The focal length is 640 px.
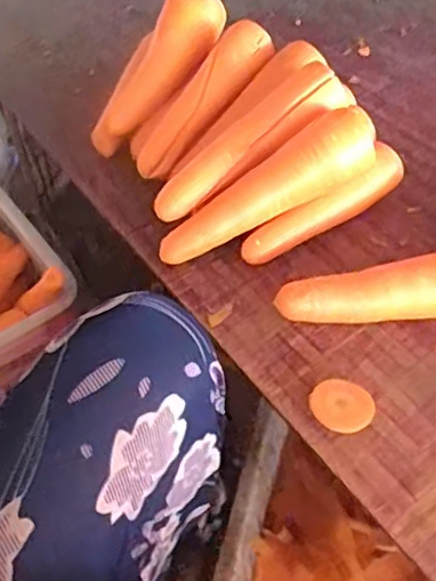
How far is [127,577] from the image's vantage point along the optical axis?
1.247 feet

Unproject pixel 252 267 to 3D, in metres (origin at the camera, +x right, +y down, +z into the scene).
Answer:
(0.030, -0.020, 0.561)

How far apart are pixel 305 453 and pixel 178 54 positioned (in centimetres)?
43.5

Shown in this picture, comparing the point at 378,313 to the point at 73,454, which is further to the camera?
the point at 378,313

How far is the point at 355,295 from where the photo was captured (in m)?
0.51

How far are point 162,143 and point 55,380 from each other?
0.29 m

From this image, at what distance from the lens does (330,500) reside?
2.148 ft

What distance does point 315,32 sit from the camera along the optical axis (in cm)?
82.9

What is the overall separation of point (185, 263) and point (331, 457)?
20.7 cm

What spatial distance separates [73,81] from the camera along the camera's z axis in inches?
30.76

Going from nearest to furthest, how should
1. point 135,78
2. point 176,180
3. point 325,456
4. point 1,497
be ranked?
point 1,497
point 325,456
point 176,180
point 135,78

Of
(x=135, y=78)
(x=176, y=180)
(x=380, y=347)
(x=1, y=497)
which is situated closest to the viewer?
(x=1, y=497)

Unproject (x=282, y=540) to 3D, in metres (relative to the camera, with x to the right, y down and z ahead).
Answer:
(0.053, 0.209, 0.565)

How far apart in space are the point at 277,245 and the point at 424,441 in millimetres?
193

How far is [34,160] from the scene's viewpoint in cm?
103.8

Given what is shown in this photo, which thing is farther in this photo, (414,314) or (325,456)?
(414,314)

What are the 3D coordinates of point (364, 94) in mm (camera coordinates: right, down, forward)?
(170, -228, 738)

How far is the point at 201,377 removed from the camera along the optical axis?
1.338 ft

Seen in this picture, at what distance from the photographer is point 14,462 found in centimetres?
36.6

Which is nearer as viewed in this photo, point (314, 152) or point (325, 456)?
point (325, 456)

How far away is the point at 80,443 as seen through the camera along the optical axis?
36.7 centimetres

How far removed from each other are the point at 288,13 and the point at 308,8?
3.0 cm

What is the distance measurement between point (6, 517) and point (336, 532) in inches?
12.30
